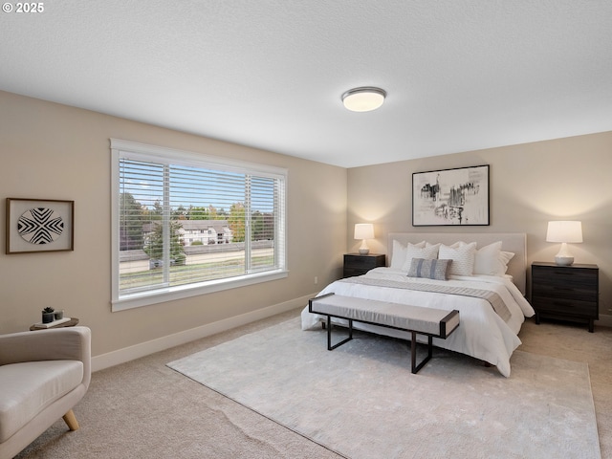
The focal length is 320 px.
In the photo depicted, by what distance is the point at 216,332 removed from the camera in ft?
13.1

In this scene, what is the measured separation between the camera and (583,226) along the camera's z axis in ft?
13.6

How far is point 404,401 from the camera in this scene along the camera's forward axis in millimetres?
2383

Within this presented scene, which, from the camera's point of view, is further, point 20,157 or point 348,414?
point 20,157

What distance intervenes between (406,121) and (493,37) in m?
1.57

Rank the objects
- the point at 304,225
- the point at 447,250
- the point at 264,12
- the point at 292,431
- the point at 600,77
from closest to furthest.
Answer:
the point at 264,12, the point at 292,431, the point at 600,77, the point at 447,250, the point at 304,225

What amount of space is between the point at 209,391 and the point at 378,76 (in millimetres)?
2777

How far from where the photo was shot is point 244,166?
14.4ft

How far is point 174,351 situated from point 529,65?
13.2 ft

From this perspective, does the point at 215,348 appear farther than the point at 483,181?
No

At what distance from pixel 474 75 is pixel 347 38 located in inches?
43.8

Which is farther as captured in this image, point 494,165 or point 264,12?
point 494,165

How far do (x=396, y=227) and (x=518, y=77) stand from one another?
3420 mm

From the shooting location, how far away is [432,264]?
13.5 feet

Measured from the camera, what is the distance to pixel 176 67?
2.25m

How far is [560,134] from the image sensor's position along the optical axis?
13.4ft

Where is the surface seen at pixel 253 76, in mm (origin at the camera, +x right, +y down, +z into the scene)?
(-390, -1142, 2420)

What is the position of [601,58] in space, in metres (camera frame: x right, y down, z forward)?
(1.99, -1.15, 2.18)

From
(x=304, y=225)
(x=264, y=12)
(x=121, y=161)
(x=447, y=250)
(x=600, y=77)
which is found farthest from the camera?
(x=304, y=225)

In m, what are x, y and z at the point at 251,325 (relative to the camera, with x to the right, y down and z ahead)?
(-0.72, 1.27, 4.26)

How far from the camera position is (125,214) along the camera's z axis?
3.29m

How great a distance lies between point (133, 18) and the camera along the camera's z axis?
1729mm

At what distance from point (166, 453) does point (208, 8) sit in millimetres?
2468
